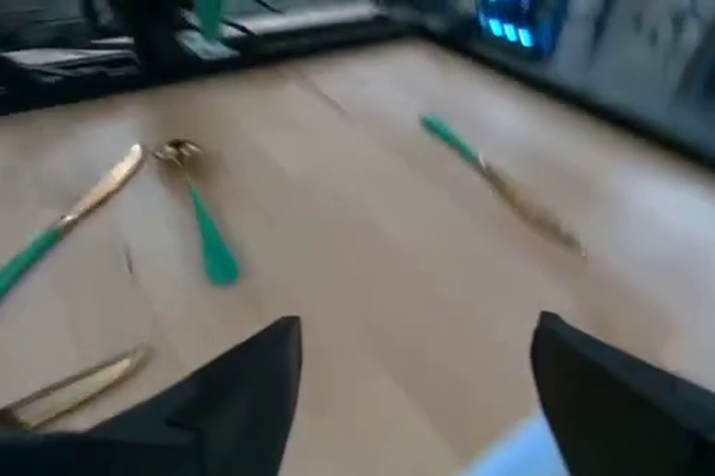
[request] Viewing the camera frame correctly, on which side of the gripper is the blade @ (123, 171), left or right?
a. right
b. left
[reply] b
[request] If this photo were flipped left-to-right, would the spoon @ (181, 151) appear to the left or right of the green-handled utensil @ (534, 214)?
a. right
b. left
[reply] a
[request] If a zoomed-in crop is centered on the green-handled utensil @ (534, 214) and I want it on the spoon @ (181, 151) instead, which way do I slide the crop, left or right?
a. right
b. left
[reply] b
